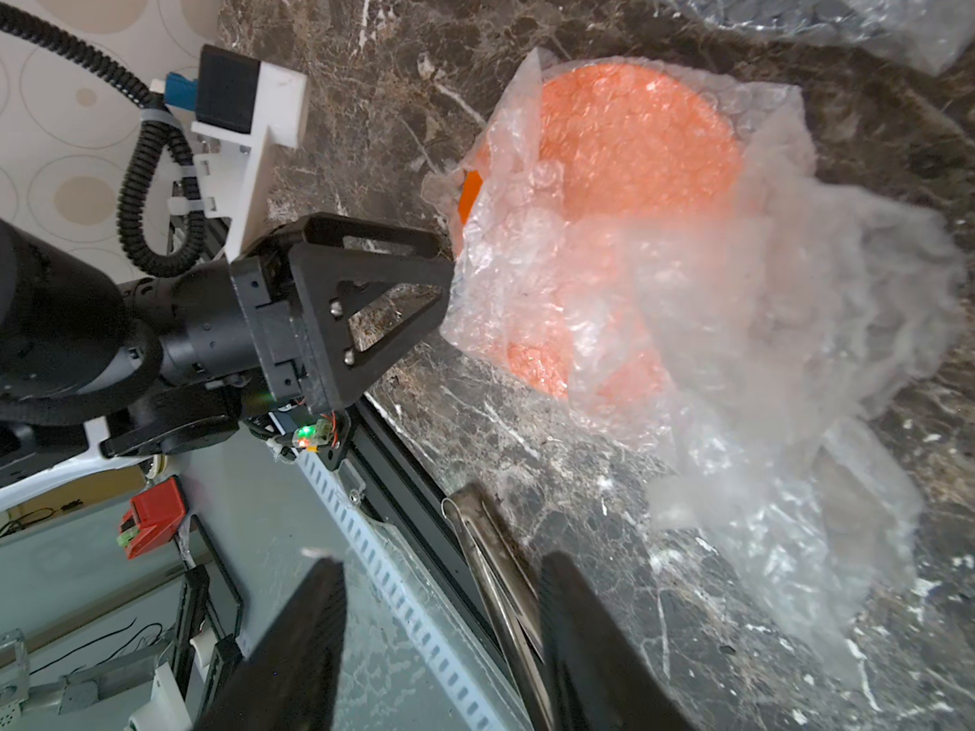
you're the gripper. is the orange plate seen at (636, 126) less than 320 millimeters from your fingertips? Return JSON.
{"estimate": true}
